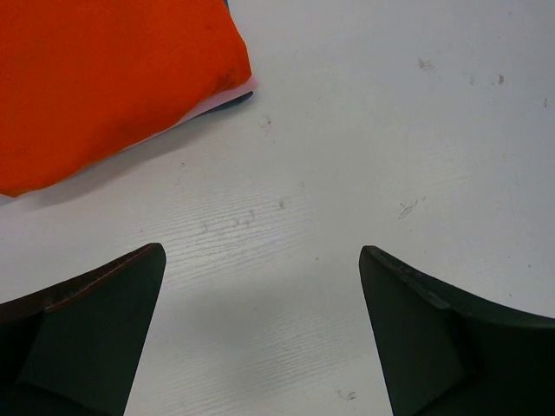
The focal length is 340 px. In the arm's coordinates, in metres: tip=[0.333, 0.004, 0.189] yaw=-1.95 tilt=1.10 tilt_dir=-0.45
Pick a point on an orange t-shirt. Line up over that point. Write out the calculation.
Orange t-shirt: pixel (101, 74)
Spot straight below the gripper: (243, 270)
Error right in the image ≈ -0.118 m
Error up in the image ≈ 0.144 m
Image right, in the arm's axes = (cos(yaw), sin(yaw)) = (cos(-1.95), sin(-1.95)) = (-0.370, -0.929)
Image up, in the arm's axes = (-sin(yaw), cos(yaw)) = (0.929, -0.370)
Move = error right × image right + error up × image up = -0.118 × (-0.370, -0.929) + 0.144 × (0.929, -0.370) = (0.177, 0.056) m
Target = tip + move = (0.333, 0.004) + (0.177, 0.056) = (0.510, 0.060) m
Length of the move = √(0.177² + 0.056²) = 0.186 m
Already lined up (within 0.02 m)? 0.186 ≥ 0.02, so no
